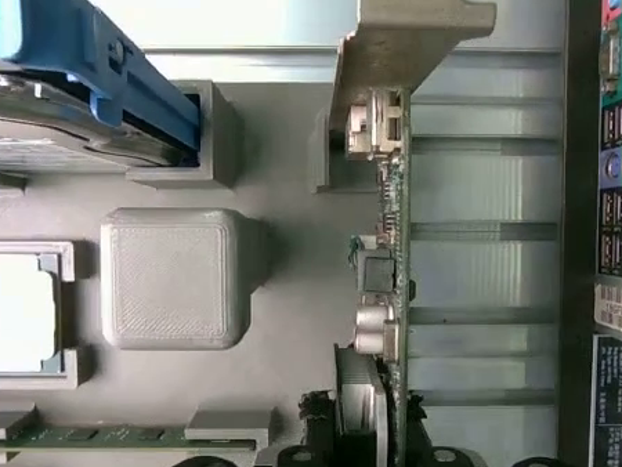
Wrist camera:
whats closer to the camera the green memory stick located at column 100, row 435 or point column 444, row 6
point column 444, row 6
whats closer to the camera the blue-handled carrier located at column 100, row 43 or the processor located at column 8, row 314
the blue-handled carrier
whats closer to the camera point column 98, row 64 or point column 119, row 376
point column 98, row 64
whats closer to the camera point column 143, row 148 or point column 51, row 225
point column 143, row 148
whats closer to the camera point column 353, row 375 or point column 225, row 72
point column 353, row 375
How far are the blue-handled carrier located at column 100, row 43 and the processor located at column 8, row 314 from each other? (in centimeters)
16.8 cm
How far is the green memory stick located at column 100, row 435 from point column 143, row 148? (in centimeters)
13.9 cm
